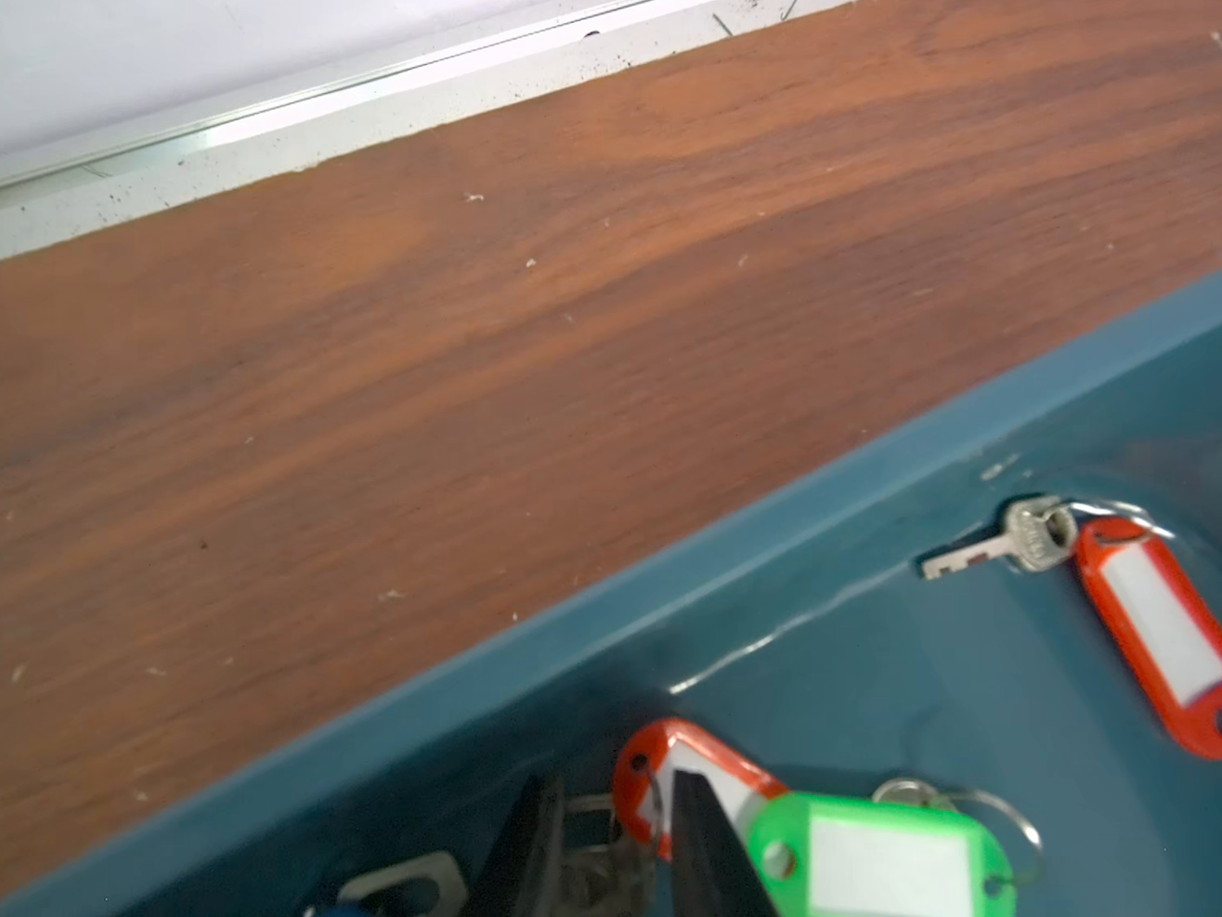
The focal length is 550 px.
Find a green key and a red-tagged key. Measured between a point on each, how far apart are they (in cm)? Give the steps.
Green key: pixel (850, 857), depth ~ 9.7 cm
Red-tagged key: pixel (1193, 674), depth ~ 11.0 cm
Gap in the image plane ~ 8.0 cm
Depth gap = 11.0 - 9.7 = 1.3 cm
Total distance = sqrt(gap in the image plane**2 + depth gap**2) = sqrt(8.0**2 + 1.3**2) = 8.1 cm
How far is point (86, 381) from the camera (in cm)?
13.0
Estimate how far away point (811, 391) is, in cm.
13.4
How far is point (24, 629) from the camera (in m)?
0.115
